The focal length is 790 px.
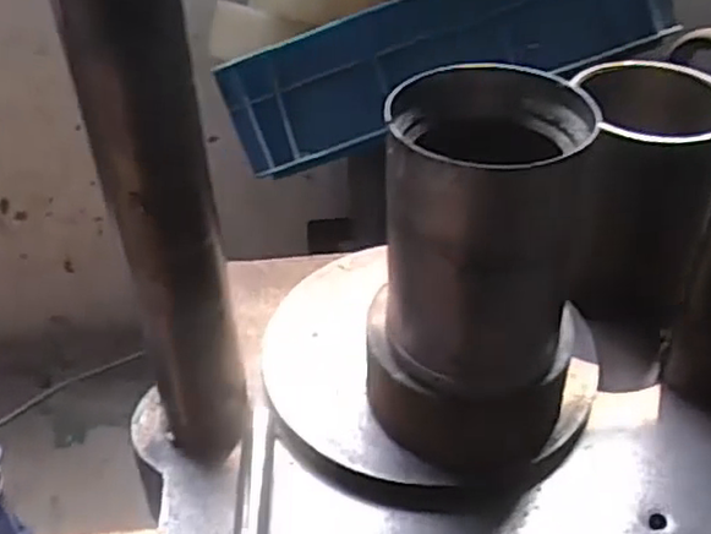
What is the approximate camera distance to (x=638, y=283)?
2.283 ft

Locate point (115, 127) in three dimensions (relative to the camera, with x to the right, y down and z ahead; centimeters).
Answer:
(-12.8, -7.4, 42.8)

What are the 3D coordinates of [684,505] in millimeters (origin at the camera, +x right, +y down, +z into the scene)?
(228, 165, 544)

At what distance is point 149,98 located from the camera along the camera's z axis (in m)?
0.421

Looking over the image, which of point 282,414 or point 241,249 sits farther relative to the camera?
point 241,249

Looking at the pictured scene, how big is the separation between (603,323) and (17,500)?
0.808 metres

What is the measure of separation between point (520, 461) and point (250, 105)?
424 mm

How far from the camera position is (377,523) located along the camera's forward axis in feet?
1.811

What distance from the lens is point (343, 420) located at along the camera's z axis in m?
0.585

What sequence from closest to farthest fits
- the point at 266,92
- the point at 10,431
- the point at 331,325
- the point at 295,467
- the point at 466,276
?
the point at 466,276
the point at 295,467
the point at 331,325
the point at 266,92
the point at 10,431

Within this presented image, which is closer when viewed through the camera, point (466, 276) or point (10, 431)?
point (466, 276)

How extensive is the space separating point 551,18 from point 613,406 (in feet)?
1.170

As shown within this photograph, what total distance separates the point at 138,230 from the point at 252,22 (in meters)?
0.491

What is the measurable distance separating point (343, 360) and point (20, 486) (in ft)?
2.233

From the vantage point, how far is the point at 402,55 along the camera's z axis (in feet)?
2.470

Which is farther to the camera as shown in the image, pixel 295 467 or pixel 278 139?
pixel 278 139

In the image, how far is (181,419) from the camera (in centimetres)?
58.5

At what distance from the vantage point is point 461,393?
504 mm

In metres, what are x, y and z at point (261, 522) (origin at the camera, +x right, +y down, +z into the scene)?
(-0.063, 0.171, 0.533)

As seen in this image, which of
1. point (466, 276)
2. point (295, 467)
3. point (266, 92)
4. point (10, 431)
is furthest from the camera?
point (10, 431)

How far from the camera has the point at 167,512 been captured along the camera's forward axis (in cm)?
55.7

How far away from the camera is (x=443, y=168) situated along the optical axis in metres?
0.417

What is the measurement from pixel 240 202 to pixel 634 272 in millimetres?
650
